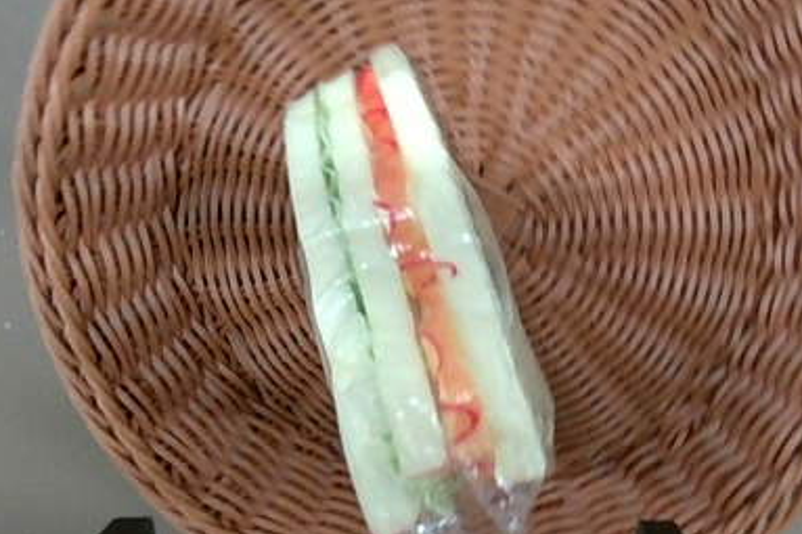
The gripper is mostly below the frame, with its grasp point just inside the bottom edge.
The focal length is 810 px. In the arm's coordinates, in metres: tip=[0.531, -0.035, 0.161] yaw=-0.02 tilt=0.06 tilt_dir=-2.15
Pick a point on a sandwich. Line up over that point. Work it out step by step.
Sandwich: at (405, 327)
Spot straight below the gripper: (416, 453)
Gap right in the image ≈ -0.005 m
Gap up in the image ≈ 0.026 m
Image right, in the arm's axes = (cos(yaw), sin(yaw)) = (cos(-0.02), sin(-0.02)) = (1.000, -0.020)
Image up, in the arm's axes = (-sin(yaw), cos(yaw)) = (0.020, 1.000)
Move = gap right × image right + gap up × image up = -0.005 × (1.000, -0.020) + 0.026 × (0.020, 1.000) = (-0.004, 0.026) m
New position = tip + move = (0.531, -0.035) + (-0.004, 0.026) = (0.527, -0.009) m
Distance to move = √((-0.004)² + 0.026²) = 0.026 m
Lined up before moving (within 0.02 m)? 0.026 ≥ 0.02, so no
